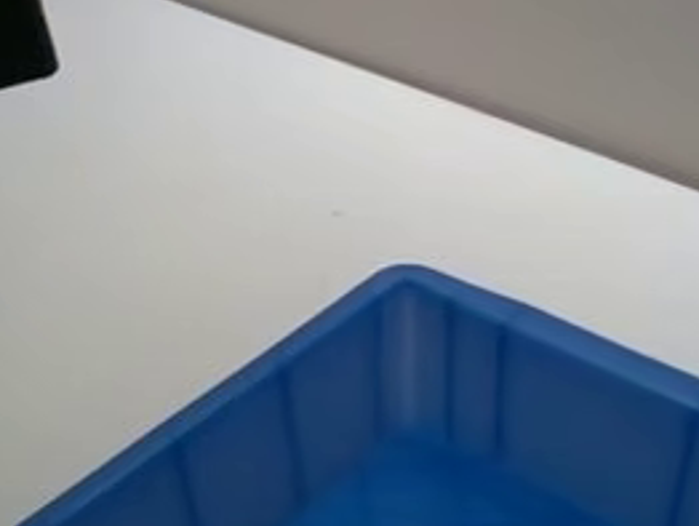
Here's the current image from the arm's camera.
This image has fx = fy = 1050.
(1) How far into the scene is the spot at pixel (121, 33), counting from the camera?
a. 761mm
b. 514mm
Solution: a
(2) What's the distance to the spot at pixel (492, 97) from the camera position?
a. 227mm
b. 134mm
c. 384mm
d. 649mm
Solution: d
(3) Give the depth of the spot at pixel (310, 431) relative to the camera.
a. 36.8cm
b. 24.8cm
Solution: a
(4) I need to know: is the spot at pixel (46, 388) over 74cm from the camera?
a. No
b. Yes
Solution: a
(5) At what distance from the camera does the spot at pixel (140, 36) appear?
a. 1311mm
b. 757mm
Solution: b
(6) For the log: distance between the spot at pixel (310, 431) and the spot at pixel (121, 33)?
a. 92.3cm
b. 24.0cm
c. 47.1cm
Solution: c
